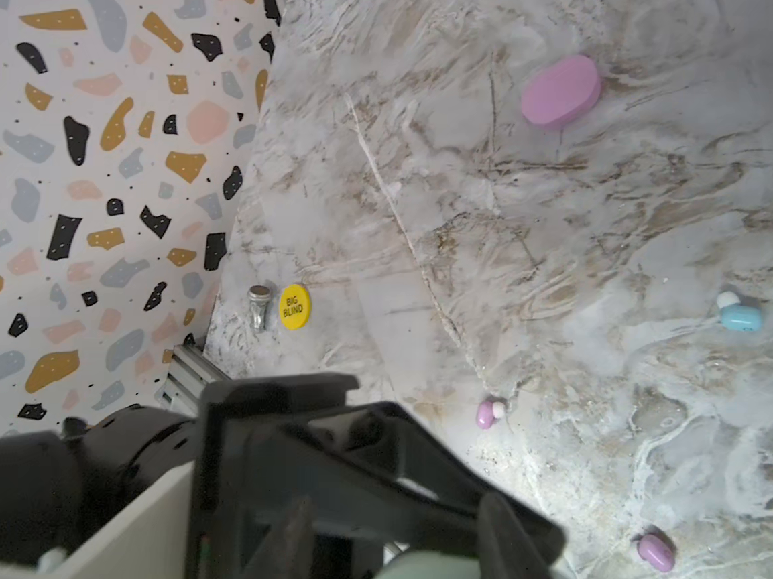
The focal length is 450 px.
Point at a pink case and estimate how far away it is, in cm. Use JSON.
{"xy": [562, 90], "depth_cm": 35.0}
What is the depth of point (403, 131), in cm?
46.6
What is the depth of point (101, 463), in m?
0.186
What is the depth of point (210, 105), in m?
0.627
